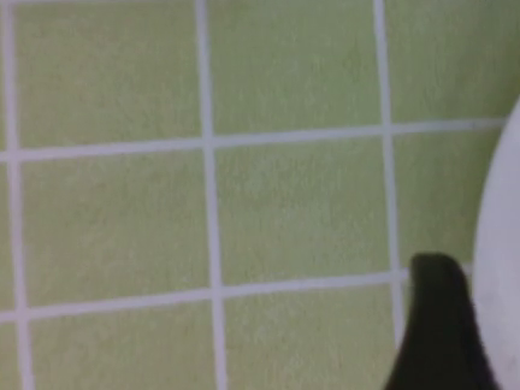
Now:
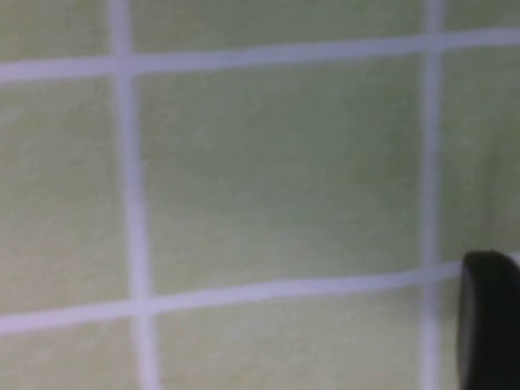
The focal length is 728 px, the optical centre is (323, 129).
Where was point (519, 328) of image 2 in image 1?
on the gripper
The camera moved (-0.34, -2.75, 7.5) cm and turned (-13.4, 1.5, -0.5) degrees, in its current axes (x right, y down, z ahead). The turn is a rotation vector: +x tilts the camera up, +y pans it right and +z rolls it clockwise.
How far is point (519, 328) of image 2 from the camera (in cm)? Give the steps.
In image 1: it moves with the camera, so can't triangulate
Depth ≈ 8.7 cm
